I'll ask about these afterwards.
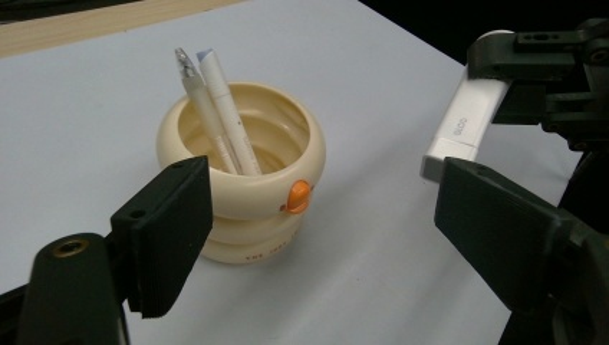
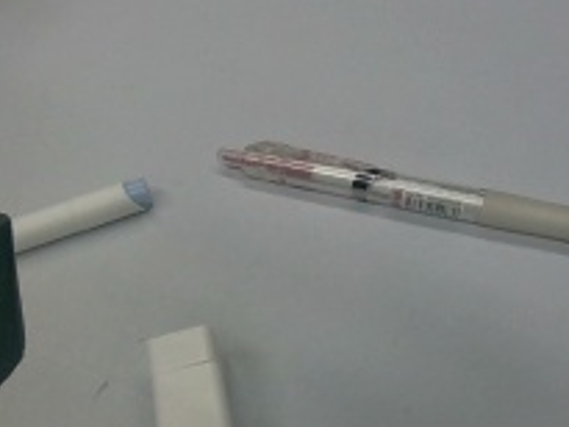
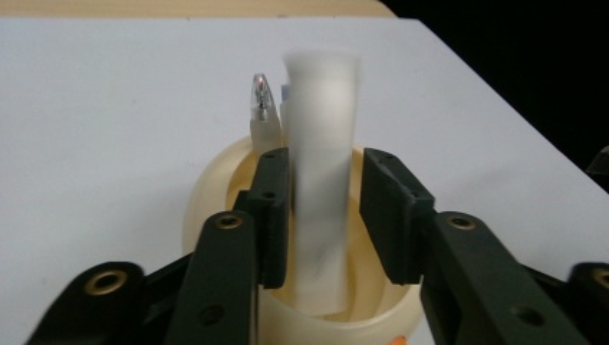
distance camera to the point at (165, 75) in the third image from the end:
34.4 centimetres
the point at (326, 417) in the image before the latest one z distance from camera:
17.1 centimetres
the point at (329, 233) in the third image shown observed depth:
10.3 centimetres
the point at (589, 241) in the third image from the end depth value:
6.3 centimetres
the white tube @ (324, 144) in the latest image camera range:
9.8 centimetres
